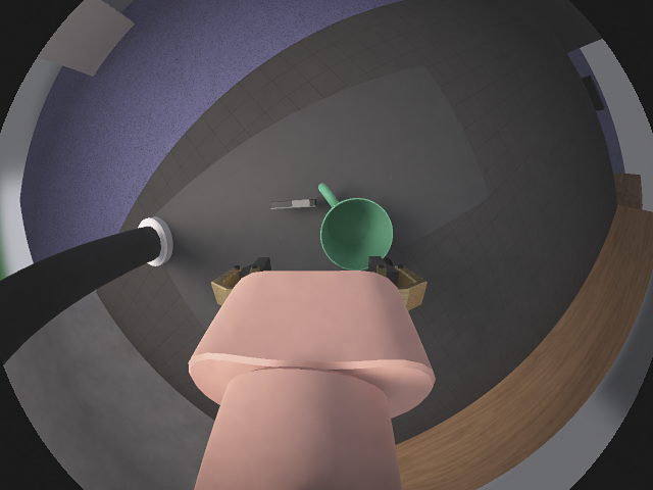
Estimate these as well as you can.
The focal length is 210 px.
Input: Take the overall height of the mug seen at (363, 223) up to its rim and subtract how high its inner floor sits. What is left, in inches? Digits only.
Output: 3.4
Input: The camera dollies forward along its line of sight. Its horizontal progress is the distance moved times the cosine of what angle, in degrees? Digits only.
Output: 77
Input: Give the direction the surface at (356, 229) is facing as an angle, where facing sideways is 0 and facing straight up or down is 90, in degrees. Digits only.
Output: 90
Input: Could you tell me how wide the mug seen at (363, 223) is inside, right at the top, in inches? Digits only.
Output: 2.9
